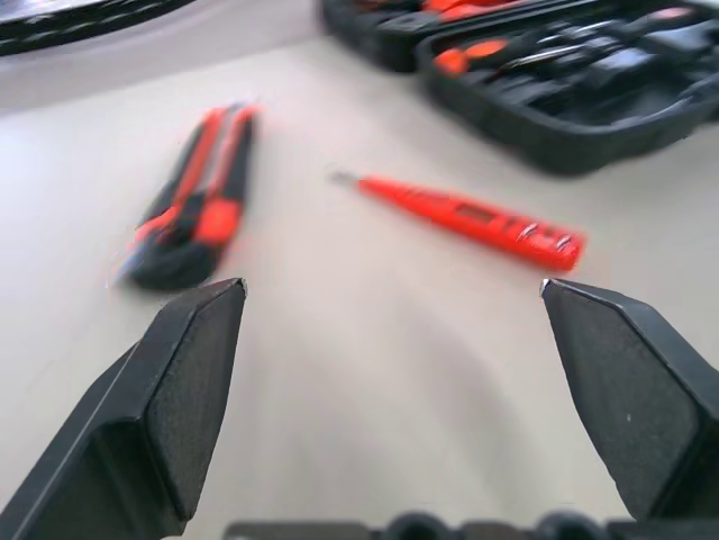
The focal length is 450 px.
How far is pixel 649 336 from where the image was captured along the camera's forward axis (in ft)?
0.23

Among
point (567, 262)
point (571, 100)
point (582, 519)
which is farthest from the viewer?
point (571, 100)

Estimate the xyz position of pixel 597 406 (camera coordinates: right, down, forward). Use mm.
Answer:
(44, 25, 81)

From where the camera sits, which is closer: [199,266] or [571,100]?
[199,266]

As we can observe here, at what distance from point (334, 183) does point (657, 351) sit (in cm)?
17.2

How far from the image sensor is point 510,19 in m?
0.31

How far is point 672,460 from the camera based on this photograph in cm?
6.2

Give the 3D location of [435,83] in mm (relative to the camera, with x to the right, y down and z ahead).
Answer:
(46, -113, 267)

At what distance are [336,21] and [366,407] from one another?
0.31 meters

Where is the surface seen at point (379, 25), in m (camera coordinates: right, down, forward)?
(0.014, -0.170, 0.307)

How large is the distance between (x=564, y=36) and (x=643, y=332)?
29.9 centimetres

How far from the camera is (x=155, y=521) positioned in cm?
6.5

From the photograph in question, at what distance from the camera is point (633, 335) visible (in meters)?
0.07

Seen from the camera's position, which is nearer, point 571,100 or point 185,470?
point 185,470

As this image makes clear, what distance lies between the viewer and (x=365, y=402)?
5.32 inches

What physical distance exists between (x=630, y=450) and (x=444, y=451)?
2.49 inches

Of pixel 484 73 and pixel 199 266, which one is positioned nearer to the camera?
pixel 199 266

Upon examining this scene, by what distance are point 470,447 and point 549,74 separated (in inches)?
9.34

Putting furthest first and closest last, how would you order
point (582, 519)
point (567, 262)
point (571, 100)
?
point (571, 100) → point (567, 262) → point (582, 519)

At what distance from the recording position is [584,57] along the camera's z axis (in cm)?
27.3

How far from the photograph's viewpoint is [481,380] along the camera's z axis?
14.2cm

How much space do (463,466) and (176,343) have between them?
0.300ft

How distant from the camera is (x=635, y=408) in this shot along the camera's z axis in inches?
2.75
